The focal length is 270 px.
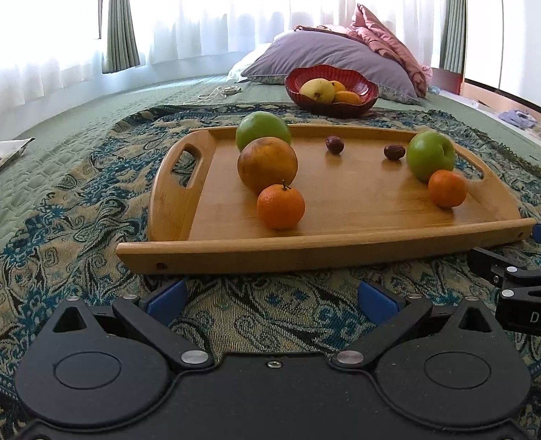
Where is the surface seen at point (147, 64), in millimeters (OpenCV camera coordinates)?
(-820, -1021, 1389)

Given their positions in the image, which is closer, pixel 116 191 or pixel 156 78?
pixel 116 191

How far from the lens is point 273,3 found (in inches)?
46.93

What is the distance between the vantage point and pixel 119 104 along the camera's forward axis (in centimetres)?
87.3

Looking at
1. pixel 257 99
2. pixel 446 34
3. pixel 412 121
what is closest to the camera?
pixel 412 121

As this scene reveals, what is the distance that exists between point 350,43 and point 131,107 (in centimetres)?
86.3

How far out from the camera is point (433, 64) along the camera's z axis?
4.329 ft

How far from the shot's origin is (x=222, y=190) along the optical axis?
0.244 m

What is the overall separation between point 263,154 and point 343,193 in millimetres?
85

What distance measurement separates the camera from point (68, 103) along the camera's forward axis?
101.5 cm

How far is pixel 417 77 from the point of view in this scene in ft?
2.720

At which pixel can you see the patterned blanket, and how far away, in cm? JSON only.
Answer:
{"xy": [80, 191], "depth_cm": 26.8}

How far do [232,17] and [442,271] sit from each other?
169.9 centimetres

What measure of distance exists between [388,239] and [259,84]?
0.983 meters

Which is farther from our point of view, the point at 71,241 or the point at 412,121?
the point at 412,121

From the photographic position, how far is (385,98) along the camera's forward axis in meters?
0.792

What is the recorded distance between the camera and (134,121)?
48.9cm

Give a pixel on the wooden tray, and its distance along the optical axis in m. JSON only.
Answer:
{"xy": [347, 248], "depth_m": 0.158}

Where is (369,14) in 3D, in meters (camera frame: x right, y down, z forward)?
(0.455, -0.947, 0.880)
